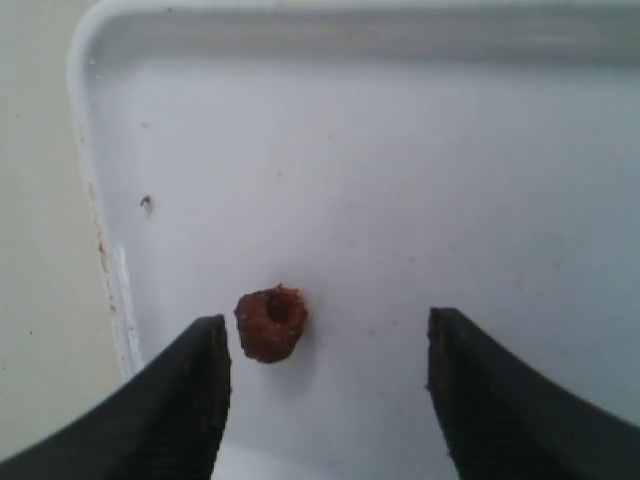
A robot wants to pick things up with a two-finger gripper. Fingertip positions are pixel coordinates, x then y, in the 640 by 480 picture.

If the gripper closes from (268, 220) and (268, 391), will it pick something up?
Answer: Yes

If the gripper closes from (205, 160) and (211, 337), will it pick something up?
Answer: No

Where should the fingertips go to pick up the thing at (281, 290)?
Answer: [[227, 268], [329, 359]]

